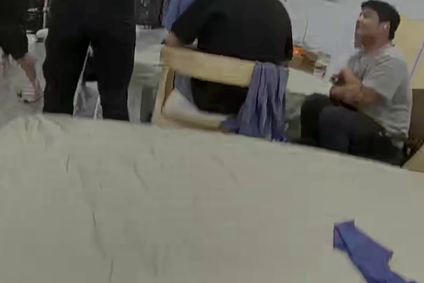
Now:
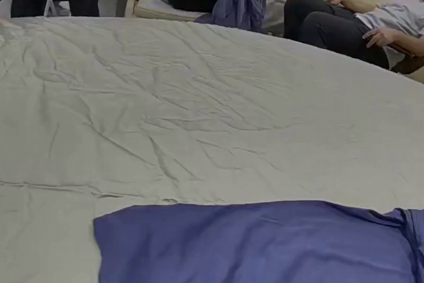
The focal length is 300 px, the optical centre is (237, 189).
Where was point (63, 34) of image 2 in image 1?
[102, 143]
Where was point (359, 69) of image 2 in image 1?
[373, 173]
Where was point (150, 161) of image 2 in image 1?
out of view
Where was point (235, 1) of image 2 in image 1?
[258, 109]
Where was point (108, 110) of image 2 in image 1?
[154, 239]
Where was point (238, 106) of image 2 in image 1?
[267, 234]
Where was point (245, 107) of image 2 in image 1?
[273, 234]
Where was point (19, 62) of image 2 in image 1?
[63, 173]
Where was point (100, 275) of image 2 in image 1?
out of view
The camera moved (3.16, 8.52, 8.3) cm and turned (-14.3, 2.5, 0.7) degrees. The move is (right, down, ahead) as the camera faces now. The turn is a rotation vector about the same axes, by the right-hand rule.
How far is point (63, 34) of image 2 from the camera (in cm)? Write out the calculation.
Same point in image 1: (102, 143)
Lens distortion: too large to triangulate
Estimated depth ≈ 60.4 cm
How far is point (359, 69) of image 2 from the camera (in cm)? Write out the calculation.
Same point in image 1: (373, 173)
Lens distortion: too large to triangulate
Estimated depth ≈ 88.5 cm
